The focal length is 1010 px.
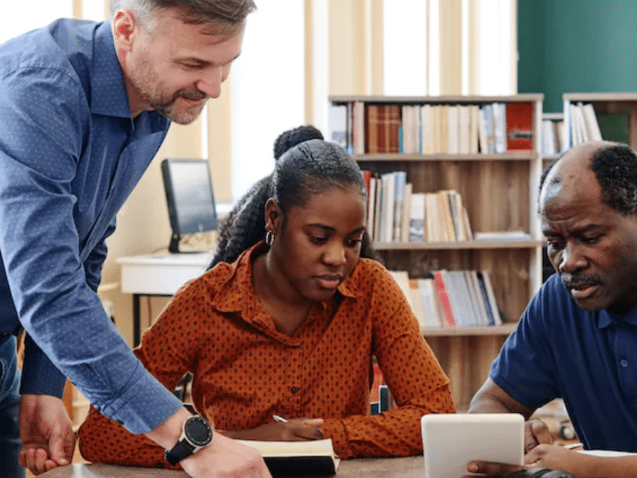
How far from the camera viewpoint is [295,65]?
632 centimetres

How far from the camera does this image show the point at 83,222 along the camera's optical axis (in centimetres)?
165

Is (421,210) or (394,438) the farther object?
(421,210)

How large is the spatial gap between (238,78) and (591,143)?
4.63 m

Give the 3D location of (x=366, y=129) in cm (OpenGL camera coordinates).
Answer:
(21, 49, -451)

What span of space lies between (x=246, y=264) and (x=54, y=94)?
0.60m

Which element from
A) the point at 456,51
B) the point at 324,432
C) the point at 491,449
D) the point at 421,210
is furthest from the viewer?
the point at 456,51

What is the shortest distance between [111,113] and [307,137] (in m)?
1.09

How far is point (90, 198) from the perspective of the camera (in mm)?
1631

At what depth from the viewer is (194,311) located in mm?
1890

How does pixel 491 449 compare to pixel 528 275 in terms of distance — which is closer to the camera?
pixel 491 449

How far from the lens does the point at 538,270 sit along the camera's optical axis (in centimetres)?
454

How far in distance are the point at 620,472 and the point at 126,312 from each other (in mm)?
3914

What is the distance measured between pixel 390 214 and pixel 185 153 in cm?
166

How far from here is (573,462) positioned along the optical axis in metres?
1.48

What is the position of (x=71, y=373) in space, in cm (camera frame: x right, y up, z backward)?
(-34, -19, -138)

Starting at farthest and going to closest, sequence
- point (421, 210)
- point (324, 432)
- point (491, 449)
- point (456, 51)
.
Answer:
point (456, 51) → point (421, 210) → point (324, 432) → point (491, 449)

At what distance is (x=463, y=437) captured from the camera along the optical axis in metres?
1.39

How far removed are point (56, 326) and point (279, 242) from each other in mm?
607

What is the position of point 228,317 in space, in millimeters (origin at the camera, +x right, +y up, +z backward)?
(-170, -147, -1890)

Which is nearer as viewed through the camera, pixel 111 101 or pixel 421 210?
pixel 111 101

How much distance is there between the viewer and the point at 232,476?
53.7 inches

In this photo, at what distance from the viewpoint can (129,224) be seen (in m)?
5.18
